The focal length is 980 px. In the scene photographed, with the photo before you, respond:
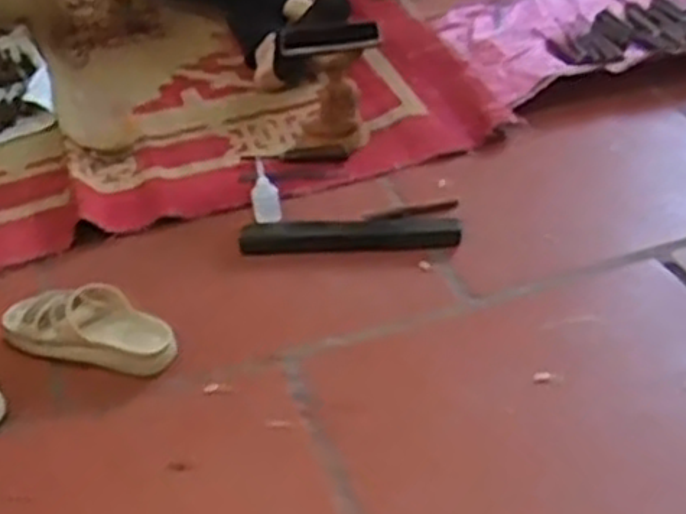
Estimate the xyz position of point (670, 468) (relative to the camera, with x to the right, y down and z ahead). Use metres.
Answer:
(0.340, 0.219, 1.006)

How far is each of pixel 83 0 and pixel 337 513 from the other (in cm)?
118.9

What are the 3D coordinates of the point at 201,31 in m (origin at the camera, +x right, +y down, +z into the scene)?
(-0.259, -0.414, 1.821)

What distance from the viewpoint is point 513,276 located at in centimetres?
127.4

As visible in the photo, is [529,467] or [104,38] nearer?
[529,467]

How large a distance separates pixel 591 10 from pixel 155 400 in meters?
1.073

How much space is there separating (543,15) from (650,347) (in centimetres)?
79.4

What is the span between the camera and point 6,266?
1.334 m

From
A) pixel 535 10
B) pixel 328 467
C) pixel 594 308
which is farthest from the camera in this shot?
pixel 535 10

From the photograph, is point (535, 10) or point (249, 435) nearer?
point (249, 435)

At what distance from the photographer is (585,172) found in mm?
1376

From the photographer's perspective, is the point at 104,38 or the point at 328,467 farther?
the point at 104,38

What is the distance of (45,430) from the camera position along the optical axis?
42.01 inches

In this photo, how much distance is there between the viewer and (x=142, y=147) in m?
1.535

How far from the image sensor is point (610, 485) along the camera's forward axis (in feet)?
3.265

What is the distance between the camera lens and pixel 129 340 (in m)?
1.139

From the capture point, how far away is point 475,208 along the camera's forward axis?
1325mm

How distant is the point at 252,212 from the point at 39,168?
36.3 cm

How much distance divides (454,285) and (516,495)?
1.101 feet

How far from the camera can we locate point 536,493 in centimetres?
99.6

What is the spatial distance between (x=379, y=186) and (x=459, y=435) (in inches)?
17.70

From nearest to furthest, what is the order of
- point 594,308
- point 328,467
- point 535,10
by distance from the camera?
point 328,467 < point 594,308 < point 535,10

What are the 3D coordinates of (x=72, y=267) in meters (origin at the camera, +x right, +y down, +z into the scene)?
(-0.360, 0.015, 1.317)
